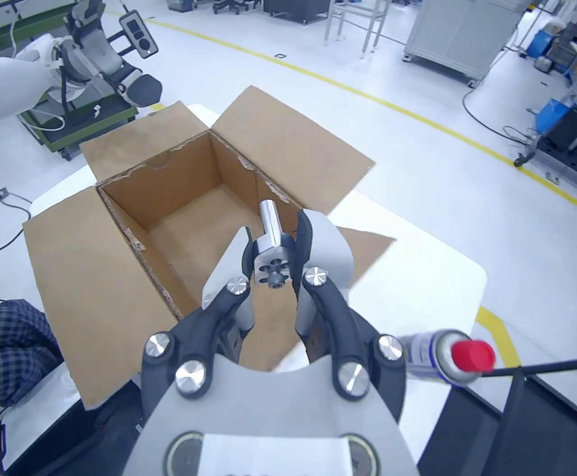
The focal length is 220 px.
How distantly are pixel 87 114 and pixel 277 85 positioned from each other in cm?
167.8

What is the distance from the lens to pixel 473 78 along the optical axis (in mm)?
2364

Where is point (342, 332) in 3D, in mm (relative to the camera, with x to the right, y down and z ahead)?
(20, 34, 69)

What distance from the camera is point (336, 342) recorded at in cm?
6.7

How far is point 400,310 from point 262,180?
0.37m

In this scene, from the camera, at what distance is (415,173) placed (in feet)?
5.21

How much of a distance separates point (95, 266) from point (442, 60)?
3.81m

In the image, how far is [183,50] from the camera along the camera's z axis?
2.49m

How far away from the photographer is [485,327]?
97.0 centimetres

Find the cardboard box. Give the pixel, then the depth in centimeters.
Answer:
(189, 172), 45.4 centimeters

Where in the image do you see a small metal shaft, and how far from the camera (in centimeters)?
(268,224), 12.0 centimeters

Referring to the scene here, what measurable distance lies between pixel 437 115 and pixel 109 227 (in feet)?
9.16

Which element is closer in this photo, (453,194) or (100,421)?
(100,421)

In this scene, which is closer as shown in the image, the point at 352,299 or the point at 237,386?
the point at 237,386

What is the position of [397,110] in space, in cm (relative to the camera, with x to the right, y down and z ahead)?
(117.0, -118.5, 205.5)

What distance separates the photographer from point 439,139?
183.1cm

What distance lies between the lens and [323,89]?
2188 mm

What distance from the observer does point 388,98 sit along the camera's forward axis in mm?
2170

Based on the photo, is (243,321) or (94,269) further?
(94,269)
